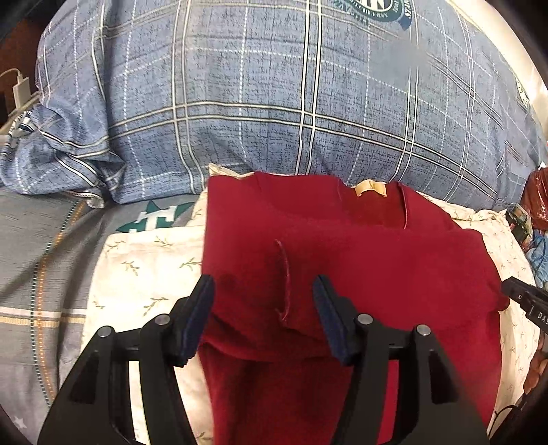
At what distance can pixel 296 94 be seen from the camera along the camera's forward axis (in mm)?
200

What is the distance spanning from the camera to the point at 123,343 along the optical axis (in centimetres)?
6.2

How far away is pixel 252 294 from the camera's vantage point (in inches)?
5.15

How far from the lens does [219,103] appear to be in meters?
0.20

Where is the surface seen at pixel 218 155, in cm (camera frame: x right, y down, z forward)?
(-5.4, -8.1, 23.5)

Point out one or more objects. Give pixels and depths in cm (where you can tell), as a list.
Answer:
- tan label (372, 186): 24.4 cm
- grey striped bedsheet (41, 274)
- blue plaid pillow (274, 102): 20.3 cm

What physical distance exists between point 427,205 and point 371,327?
0.28 meters

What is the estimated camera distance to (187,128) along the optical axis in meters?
0.21

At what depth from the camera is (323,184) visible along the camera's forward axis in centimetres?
24.7

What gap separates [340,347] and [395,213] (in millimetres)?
219

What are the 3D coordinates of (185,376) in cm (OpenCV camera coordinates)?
(-5.6, 11.0, 11.6)

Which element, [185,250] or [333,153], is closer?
[185,250]

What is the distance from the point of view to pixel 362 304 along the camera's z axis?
0.437 ft

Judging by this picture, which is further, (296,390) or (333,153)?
(333,153)

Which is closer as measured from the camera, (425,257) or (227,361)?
(227,361)

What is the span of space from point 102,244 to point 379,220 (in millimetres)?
332

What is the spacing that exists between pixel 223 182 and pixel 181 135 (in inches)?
3.78

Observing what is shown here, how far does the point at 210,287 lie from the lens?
0.10 m
